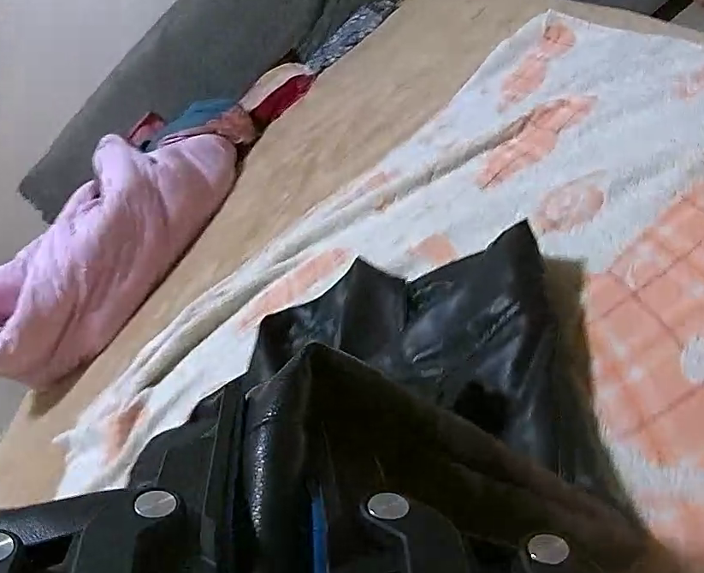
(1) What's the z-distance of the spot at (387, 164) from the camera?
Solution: 716 millimeters.
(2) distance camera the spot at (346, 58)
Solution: 1562 millimeters.
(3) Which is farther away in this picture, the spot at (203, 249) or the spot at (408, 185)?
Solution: The spot at (203, 249).
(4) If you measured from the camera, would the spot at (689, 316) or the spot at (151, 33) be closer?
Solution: The spot at (689, 316).
